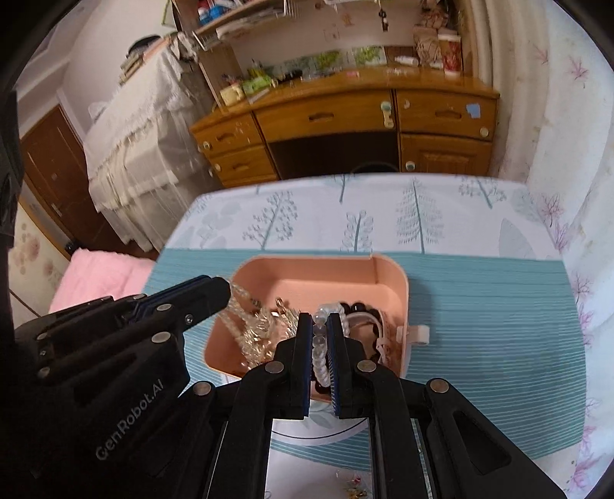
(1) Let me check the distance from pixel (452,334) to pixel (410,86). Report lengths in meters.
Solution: 0.687
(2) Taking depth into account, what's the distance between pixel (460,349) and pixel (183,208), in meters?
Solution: 1.344
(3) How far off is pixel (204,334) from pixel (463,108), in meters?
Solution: 0.852
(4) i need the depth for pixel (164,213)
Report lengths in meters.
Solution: 1.208
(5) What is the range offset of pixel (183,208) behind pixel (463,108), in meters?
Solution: 0.624
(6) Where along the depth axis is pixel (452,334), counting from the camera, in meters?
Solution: 0.192
